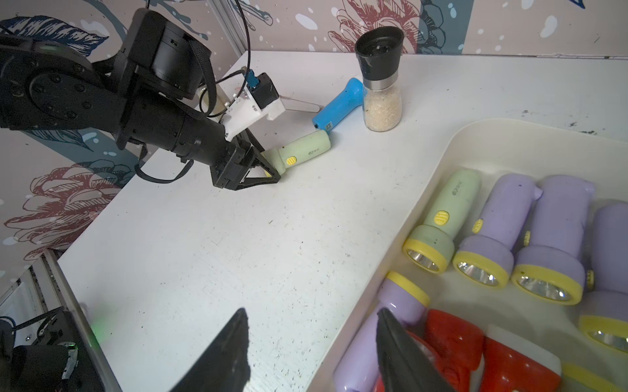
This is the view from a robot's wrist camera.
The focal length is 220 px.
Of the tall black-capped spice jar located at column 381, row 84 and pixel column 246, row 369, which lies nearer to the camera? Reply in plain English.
Pixel column 246, row 369, I think.
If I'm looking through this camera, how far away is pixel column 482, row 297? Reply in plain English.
I'd say 0.232 meters.
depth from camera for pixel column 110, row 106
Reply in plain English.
I'd say 0.208 meters.
